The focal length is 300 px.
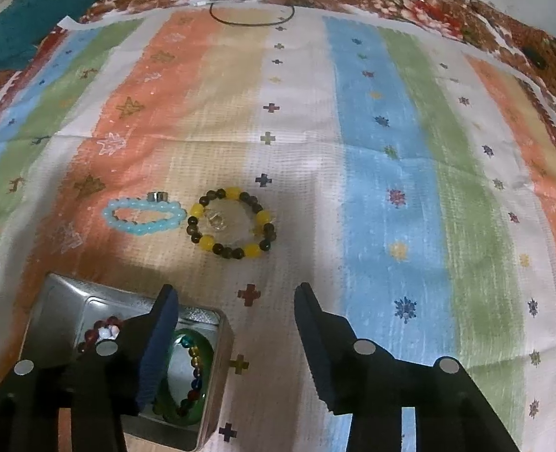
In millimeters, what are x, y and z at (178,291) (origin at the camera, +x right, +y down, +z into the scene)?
(-83, 56, 235)

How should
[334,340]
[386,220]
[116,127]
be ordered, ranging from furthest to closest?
[116,127], [386,220], [334,340]

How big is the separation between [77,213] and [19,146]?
21.2cm

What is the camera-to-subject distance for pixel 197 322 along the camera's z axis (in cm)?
20.5

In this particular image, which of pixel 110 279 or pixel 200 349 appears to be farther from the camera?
pixel 110 279

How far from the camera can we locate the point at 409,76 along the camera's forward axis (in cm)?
41.0

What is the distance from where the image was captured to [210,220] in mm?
267

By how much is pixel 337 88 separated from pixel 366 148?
0.12 meters

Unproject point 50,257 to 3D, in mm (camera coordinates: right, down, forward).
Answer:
(-224, 33, 227)

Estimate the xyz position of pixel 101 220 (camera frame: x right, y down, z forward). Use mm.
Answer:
(-175, -5, 256)

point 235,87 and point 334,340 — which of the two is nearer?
point 334,340

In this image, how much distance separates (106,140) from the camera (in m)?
0.31

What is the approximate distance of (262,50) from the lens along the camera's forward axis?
41.2 centimetres

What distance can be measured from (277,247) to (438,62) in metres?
0.51

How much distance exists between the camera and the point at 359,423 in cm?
5.3

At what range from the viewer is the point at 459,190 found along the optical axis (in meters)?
0.30

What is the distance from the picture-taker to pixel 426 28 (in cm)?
53.3

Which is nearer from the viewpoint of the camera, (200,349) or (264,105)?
(200,349)

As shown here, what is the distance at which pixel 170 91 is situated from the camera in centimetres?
35.5

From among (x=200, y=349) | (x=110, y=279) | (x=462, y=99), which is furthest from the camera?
(x=462, y=99)

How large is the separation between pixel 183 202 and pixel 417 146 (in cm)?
28.1

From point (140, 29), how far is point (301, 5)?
35.5cm

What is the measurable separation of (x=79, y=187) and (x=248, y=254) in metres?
0.21
